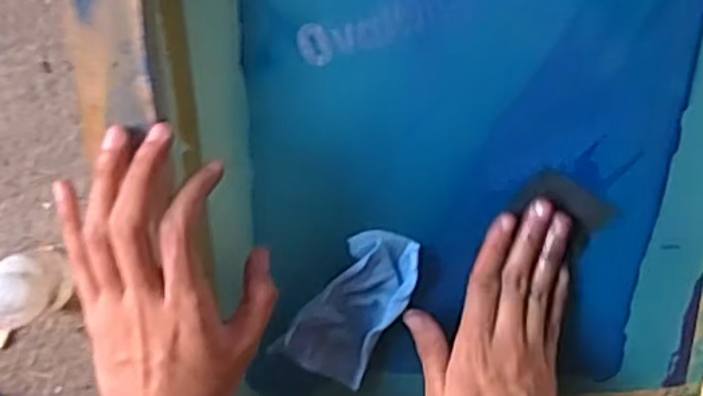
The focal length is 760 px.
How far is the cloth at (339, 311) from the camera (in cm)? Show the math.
Opposite edges: (399, 235), (312, 376)
Actual span ≈ 9.3 cm
Span in pixels = √((399 - 312)² + (376 - 235)²) = 166 px
Depth = focal length × actual span / span in pixels = 760 × 9.3 / 166 = 42.6 cm
